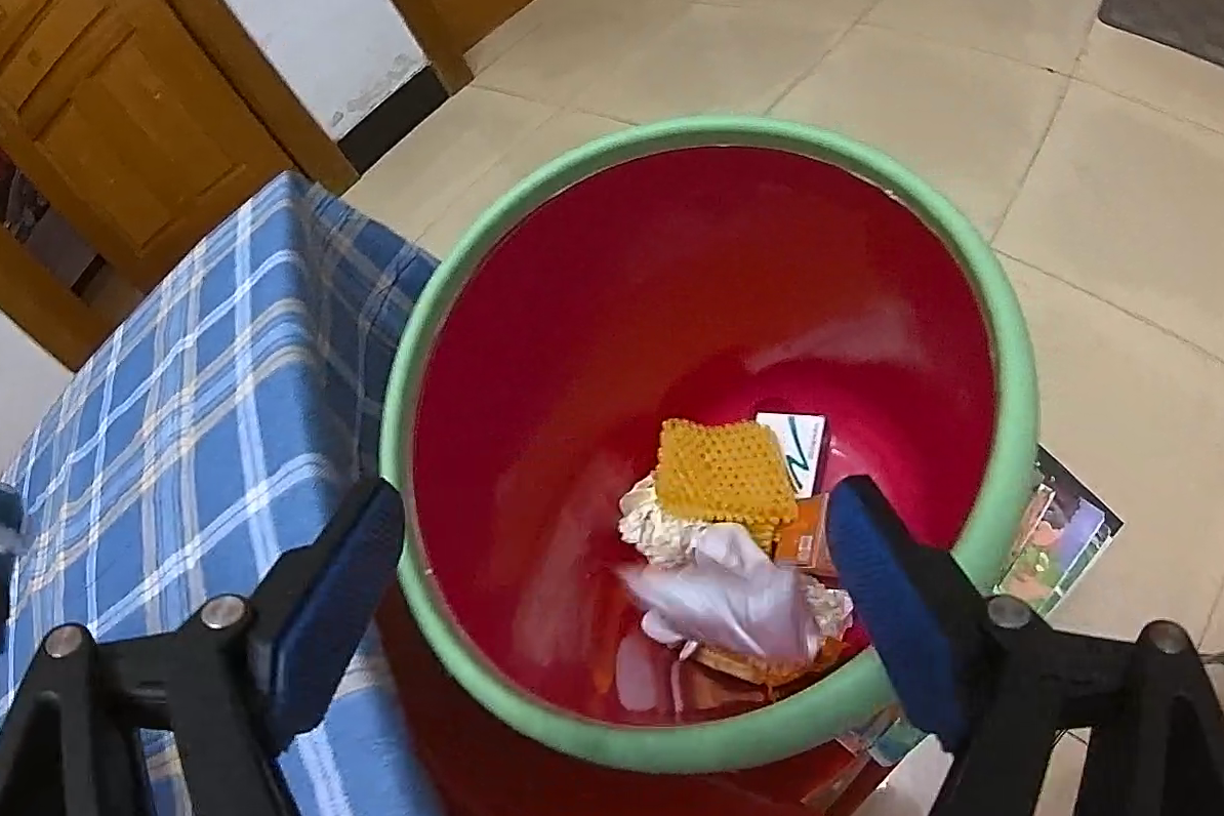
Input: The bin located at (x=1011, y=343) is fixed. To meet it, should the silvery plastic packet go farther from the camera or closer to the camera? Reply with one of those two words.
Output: closer
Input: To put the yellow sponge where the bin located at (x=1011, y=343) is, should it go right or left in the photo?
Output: right
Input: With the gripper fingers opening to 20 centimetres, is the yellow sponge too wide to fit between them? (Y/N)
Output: N
